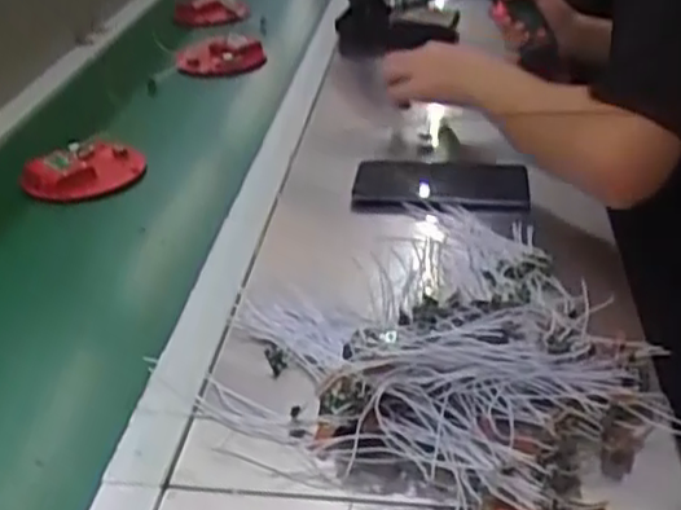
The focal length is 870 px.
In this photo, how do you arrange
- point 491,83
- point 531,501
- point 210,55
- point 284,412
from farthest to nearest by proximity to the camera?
point 210,55, point 491,83, point 284,412, point 531,501

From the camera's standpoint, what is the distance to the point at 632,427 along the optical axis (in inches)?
20.81

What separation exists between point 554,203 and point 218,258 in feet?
1.043

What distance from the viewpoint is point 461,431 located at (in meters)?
0.504

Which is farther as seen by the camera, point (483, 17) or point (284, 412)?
point (483, 17)

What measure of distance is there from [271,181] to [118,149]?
16.4 cm

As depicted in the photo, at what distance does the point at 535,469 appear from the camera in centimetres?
48.5

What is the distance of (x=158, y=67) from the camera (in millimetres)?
1039

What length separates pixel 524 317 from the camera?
555 millimetres

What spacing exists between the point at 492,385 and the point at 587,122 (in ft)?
1.159

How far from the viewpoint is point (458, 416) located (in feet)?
1.672

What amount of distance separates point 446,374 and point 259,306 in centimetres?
18.4

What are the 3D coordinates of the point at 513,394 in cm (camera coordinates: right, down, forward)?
(10.1, 8.1, 50.6)

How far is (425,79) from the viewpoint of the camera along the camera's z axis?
2.826 ft

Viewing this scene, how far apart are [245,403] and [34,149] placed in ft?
1.339

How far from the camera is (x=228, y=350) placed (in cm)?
60.2

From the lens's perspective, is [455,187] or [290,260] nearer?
[290,260]

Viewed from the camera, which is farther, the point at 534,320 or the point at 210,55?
the point at 210,55

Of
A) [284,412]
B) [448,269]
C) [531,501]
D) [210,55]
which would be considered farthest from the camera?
[210,55]

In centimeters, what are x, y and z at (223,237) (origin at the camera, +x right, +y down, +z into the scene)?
(-9.8, -1.5, 72.1)

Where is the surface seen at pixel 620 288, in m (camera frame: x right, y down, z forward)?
(0.267, 0.032, 0.832)

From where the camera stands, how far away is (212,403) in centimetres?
56.2

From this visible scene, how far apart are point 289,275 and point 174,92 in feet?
1.491
